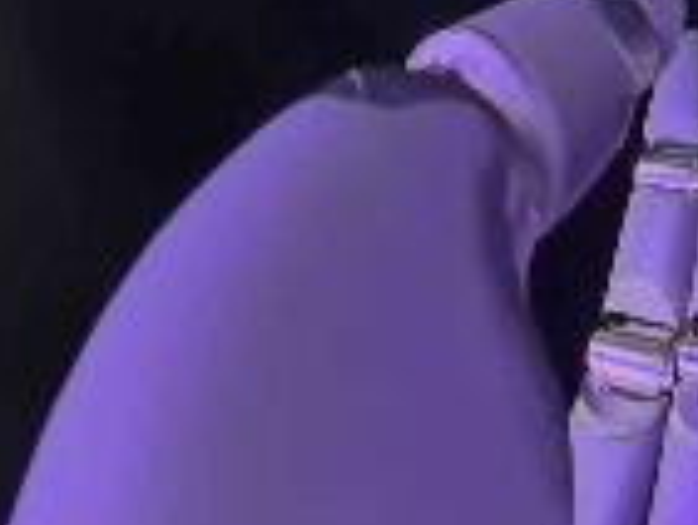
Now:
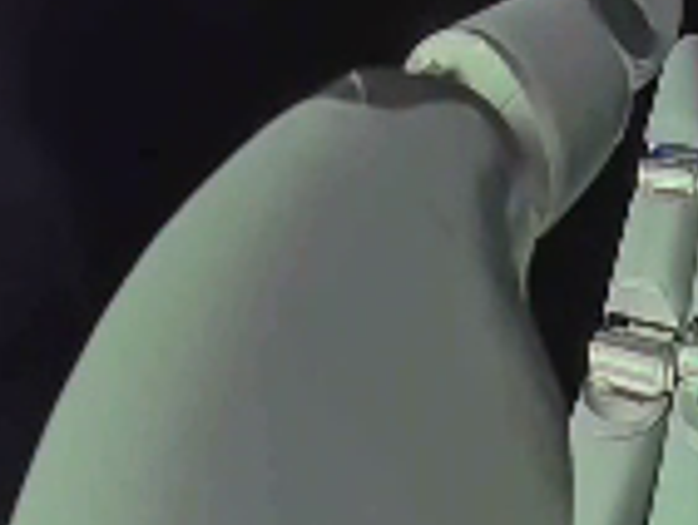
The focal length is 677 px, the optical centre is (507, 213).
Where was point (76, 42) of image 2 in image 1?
out of view
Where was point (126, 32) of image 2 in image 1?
out of view
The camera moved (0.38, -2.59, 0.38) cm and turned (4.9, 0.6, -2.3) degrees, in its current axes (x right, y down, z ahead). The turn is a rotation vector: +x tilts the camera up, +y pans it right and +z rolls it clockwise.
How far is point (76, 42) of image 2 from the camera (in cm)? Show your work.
In image 1: out of view, so can't triangulate
Estimated depth ≈ 76.8 cm
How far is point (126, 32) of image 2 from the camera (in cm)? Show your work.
In image 1: out of view, so can't triangulate
Estimated depth ≈ 75.8 cm
